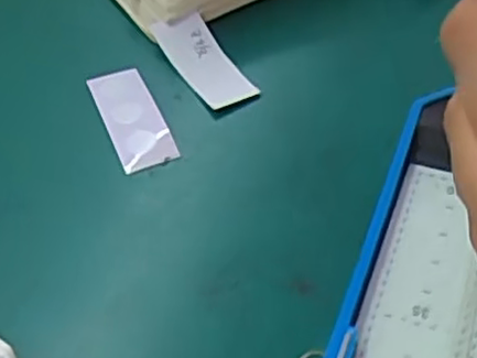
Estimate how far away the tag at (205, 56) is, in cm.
25.7
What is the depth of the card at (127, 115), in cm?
24.5
